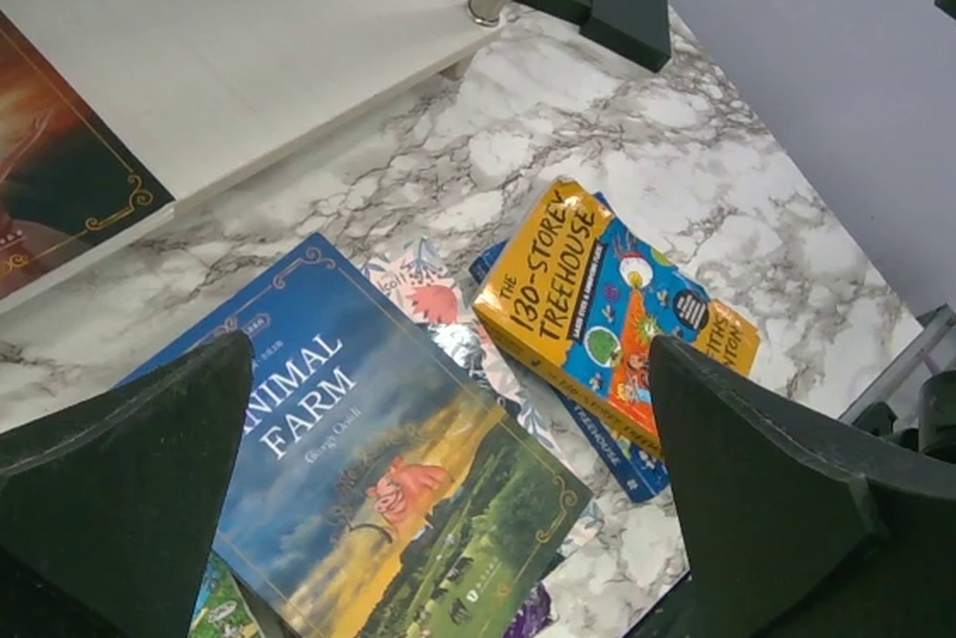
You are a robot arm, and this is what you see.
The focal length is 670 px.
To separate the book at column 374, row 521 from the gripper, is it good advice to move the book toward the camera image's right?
No.
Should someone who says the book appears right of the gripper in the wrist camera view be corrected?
Yes.
